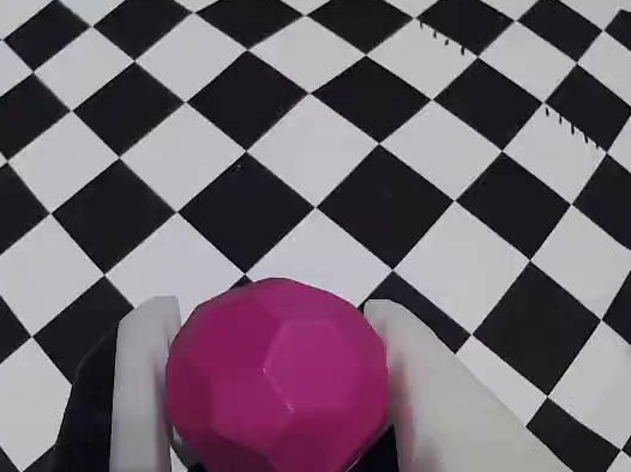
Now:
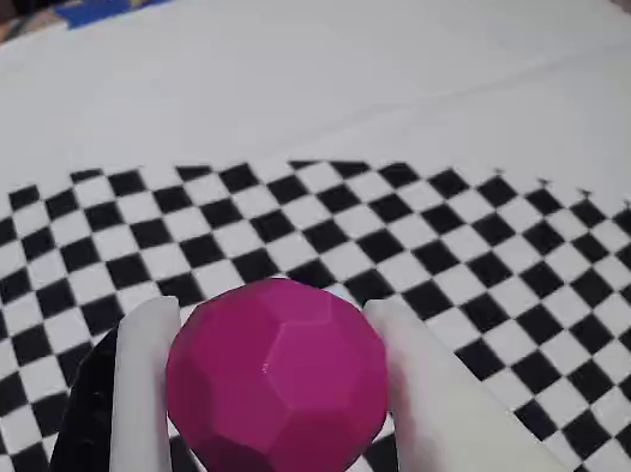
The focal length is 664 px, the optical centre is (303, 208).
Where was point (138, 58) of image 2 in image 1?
out of view
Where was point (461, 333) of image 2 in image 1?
[52, 408]
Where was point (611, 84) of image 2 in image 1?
out of view
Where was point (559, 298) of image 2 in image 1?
[301, 254]
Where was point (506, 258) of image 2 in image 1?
[155, 171]
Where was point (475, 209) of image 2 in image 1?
[90, 69]
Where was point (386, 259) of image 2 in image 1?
out of view
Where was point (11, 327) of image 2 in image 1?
out of view
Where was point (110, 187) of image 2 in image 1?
out of view
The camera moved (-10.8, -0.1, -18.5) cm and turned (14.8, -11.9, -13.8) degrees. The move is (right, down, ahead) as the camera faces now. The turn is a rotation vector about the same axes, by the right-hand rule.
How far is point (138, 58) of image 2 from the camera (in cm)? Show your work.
Match in image 1: out of view, so can't triangulate
Depth by eye ≈ 46.0 cm
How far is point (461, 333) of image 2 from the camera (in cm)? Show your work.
Match in image 1: (52, 408)
Lens distortion: too large to triangulate
Depth by eye ≈ 29.3 cm
